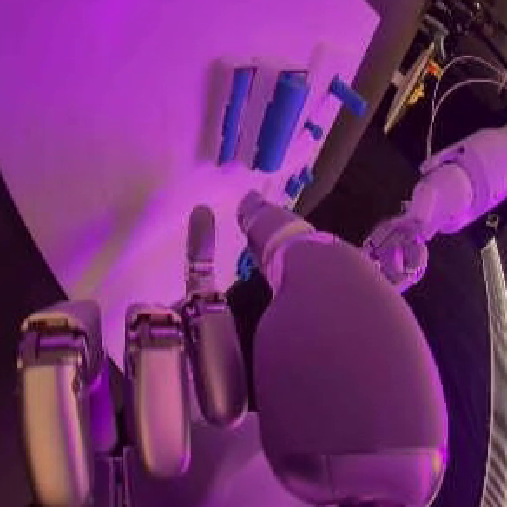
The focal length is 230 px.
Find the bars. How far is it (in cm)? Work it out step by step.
Position in the image: (280, 120)
Opposite edges: (262, 171), (297, 71)
Size in the image = sqrt((297 - 262)^2 + (171 - 71)^2) = 106 px
Real size ≈ 6.5 cm
Depth = focal length * real size / size in the image = 230 * 6.5 / 106 = 14.1 cm
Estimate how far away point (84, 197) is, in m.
0.096
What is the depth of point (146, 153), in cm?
11.3
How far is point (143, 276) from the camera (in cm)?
17.9
